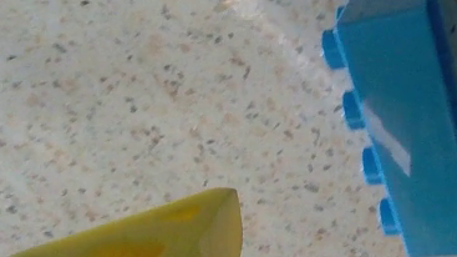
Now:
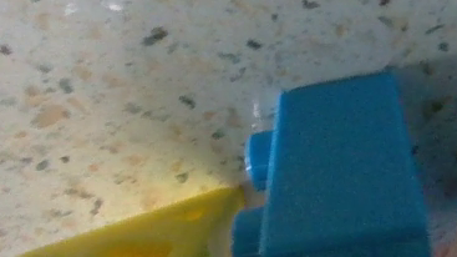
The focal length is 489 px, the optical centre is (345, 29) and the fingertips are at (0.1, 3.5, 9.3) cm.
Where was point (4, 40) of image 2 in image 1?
out of view
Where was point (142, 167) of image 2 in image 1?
[274, 42]
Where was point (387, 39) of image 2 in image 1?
out of view
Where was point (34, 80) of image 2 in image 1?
out of view
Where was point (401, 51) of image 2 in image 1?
out of view
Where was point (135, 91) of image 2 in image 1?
out of view
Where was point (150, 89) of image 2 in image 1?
out of view
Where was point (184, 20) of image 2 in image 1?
out of view
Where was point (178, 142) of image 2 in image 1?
[297, 23]
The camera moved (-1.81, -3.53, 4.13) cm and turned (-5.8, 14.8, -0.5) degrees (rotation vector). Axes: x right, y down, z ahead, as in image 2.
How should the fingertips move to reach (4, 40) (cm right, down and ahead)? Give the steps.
Same point in image 1: out of view, so can't triangulate
Depth by eye ~ 7.4 cm
Right of the camera = (x - centre x) * depth / focal length = (4 - 345) * 7.4 / 489 = -5.2 cm
Down from the camera = (y - centre y) * depth / focal length = (40 - 29) * 7.4 / 489 = 0.2 cm
Offset = (right, down, depth) - fingertips = (-5.2, 0.2, 7.4) - (0.1, 3.5, 9.3) = (-5.3, -3.3, -1.9) cm
Is that point where the fingertips would close? no
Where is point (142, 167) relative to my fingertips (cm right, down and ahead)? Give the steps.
Same point in image 1: (274, 42)
Lens distortion: small
With the camera's turn undone = (274, 42) rotated by (5.8, -14.8, 0.5) degrees = (136, -10)
Shift in y = -10 - 167 = -177 px
Pixels from centre = -10 - 29 = -39 px
Depth = (focal length * move down - pixels from centre * move ahead) / shift = (489 * (-3.53) - (-39) * 4.13) / (-177) = (-1726.17 - (-161.07)) / (-177) = -1565.1 / (-177) = 8.8 cm
Right of the camera = (x - centre x) * depth / focal length = (142 - 345) * 8.8 / 489 = -3.7 cm
Down from the camera = (y - centre y) * depth / focal length = (167 - 29) * 8.8 / 489 = 2.5 cm
Offset = (right, down, depth) - fingertips = (-3.7, 2.5, 8.8) - (0.1, 3.5, 9.3) = (-3.8, -1.0, -0.5) cm
Is that point where the fingertips would close? maybe
